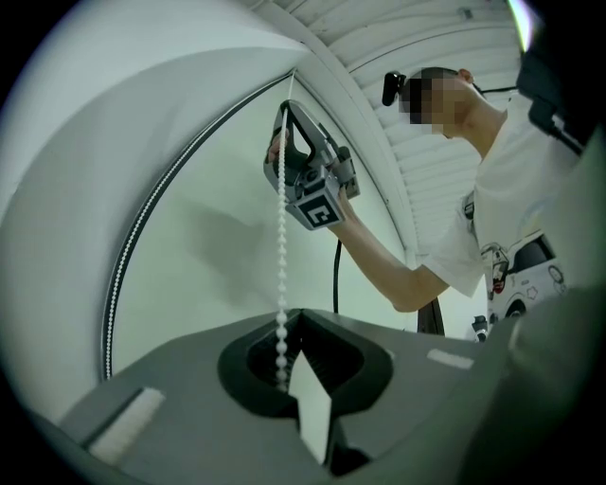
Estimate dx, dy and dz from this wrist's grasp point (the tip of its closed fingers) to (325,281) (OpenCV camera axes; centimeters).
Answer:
(7.5, 9.0, 37.3)

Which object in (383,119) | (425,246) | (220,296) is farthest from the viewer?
(425,246)

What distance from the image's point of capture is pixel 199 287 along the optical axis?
22.0cm

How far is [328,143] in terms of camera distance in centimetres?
18.4

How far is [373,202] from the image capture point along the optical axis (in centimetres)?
124.9

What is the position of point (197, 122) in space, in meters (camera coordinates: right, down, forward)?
(-0.261, -0.297, 0.250)

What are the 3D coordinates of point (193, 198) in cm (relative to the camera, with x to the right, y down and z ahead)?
(-21.2, -8.3, 23.8)

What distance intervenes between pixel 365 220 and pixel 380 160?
80.4 cm

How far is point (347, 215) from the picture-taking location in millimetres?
242

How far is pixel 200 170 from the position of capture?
9.89 inches

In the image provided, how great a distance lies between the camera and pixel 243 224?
31.0 centimetres

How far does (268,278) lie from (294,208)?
0.645 feet

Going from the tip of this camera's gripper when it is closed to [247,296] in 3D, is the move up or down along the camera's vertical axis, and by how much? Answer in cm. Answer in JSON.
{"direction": "down", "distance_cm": 6.7}

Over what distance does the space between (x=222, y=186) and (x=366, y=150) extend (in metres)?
1.380

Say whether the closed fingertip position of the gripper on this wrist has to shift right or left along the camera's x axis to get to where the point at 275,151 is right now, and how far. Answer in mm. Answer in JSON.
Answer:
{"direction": "left", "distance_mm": 43}

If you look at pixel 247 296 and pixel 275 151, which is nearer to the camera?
pixel 275 151

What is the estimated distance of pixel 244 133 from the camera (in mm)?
348

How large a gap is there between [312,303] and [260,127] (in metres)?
0.598

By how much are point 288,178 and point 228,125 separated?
0.322m

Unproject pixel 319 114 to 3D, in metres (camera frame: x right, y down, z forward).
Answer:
(0.128, -0.888, 0.807)

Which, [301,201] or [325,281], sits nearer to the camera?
[301,201]

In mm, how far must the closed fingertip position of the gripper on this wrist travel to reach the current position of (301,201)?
134

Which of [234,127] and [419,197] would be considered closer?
[234,127]

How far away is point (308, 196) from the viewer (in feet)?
0.602

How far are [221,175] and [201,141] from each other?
10.6cm

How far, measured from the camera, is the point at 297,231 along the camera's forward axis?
0.429 m

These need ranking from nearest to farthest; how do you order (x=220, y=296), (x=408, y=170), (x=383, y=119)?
(x=220, y=296), (x=383, y=119), (x=408, y=170)
